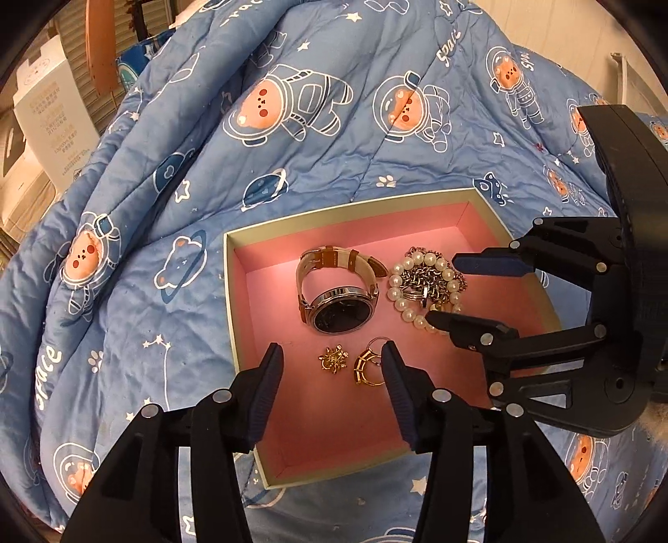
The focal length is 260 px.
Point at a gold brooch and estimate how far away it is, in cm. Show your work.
Pixel: (332, 361)
Edge pixels: (322, 369), (343, 350)
Size in the image = sqrt((343 - 322)^2 + (369 - 350)^2) = 28 px
Actual size ≈ 1.8 cm
Depth = focal length * actual size / size in the image = 260 * 1.8 / 28 = 16.7 cm
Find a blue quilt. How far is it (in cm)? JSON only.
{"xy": [267, 110], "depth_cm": 17.2}
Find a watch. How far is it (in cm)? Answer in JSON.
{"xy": [339, 310], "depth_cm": 14.9}
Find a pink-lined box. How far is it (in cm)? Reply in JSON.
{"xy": [330, 427], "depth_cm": 14.0}
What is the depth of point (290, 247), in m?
0.183
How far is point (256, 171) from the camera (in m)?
0.209
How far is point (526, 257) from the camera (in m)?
0.120
